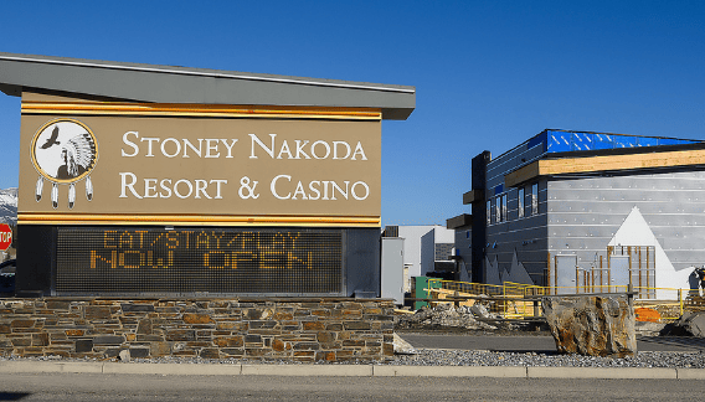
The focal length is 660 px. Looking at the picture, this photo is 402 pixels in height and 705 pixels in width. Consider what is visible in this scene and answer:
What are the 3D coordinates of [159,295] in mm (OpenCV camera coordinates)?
(-3226, 1587, 10935)

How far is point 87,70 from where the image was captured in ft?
36.8

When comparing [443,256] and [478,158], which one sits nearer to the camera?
[478,158]

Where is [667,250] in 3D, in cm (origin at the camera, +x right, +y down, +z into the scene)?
(1397, 218, 2945)

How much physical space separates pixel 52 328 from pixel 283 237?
13.4 feet

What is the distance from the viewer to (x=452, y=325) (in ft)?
66.8

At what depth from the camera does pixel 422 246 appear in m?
71.5

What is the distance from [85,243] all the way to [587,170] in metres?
23.8

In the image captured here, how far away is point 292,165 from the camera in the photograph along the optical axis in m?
11.5

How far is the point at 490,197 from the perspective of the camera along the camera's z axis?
4030 cm

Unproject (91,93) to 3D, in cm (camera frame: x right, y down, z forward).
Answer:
(-446, -183, 1123)

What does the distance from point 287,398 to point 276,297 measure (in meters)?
3.10

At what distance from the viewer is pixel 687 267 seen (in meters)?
29.4

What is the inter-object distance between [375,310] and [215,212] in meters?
3.19

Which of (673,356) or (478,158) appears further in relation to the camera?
(478,158)

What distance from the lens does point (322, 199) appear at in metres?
11.4

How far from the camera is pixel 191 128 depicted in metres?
11.4

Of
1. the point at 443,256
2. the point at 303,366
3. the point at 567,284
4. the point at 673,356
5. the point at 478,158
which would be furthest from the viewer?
the point at 443,256

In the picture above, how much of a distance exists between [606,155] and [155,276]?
81.6 ft

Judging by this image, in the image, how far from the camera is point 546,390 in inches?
362

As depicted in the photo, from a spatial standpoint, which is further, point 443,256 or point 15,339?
point 443,256

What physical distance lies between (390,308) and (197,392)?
3.93 metres

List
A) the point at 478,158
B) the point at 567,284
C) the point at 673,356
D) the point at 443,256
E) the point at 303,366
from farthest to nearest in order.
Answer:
1. the point at 443,256
2. the point at 478,158
3. the point at 567,284
4. the point at 673,356
5. the point at 303,366
